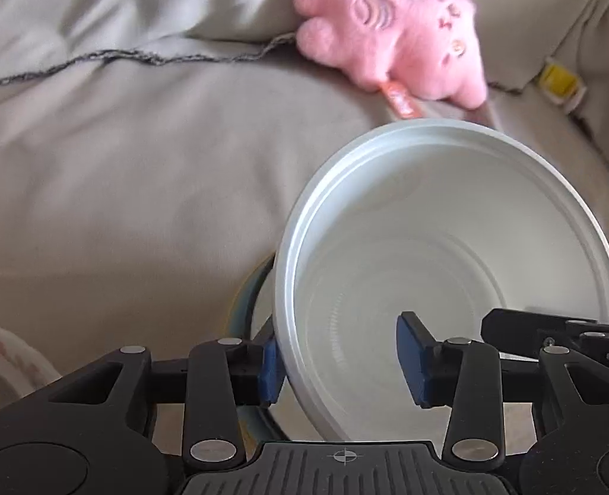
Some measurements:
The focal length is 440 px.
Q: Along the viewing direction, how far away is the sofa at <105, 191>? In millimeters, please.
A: 305
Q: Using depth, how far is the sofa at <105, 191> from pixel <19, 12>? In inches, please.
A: 9.1
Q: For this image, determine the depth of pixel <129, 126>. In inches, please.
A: 13.5
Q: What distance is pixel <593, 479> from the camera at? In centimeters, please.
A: 4.8
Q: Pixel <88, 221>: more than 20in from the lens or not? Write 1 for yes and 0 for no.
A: 0
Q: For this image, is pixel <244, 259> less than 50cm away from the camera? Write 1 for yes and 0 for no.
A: 1
